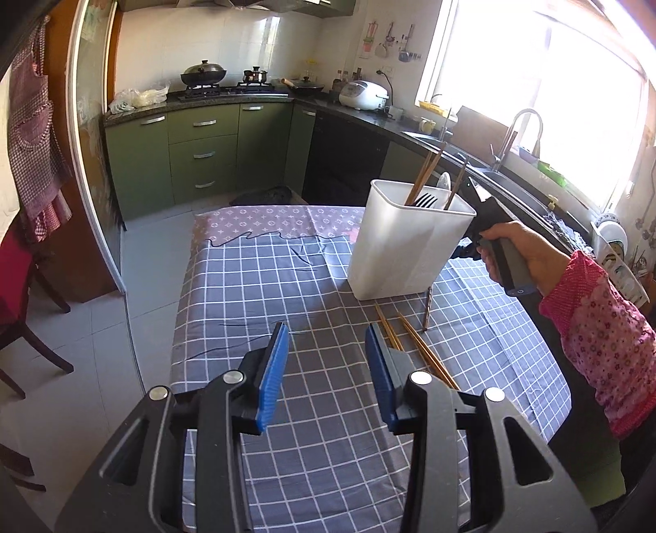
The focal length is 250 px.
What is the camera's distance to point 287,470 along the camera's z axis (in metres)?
0.18

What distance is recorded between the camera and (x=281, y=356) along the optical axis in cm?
9.9

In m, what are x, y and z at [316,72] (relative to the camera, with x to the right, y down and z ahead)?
(-0.081, -1.733, 1.733)

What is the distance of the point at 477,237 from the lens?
1.066 ft

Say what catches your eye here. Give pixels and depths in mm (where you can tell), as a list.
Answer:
- checked tablecloth (263, 288): 341 mm
- white utensil holder (404, 242): 283 mm
- tap (506, 145): 930 mm
- black fork (427, 201): 299 mm
- wok (203, 74): 1093 mm
- dark wooden chair (24, 295)

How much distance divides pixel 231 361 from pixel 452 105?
1.79m

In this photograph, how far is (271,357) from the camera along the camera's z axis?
0.09m

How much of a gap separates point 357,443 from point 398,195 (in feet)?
0.96

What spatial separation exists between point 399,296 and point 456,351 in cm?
12.3

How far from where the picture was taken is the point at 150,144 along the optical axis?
1097 mm

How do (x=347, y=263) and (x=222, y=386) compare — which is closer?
(x=222, y=386)

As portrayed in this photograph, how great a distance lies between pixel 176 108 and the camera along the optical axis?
105.2cm

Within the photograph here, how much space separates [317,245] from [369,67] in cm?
186.5

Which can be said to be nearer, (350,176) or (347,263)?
(347,263)

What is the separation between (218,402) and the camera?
0.06 m

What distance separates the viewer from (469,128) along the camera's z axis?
112.3 cm

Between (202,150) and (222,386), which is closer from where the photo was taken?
(222,386)

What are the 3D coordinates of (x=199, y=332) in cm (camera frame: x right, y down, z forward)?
(-15.1, 7.7, 26.9)
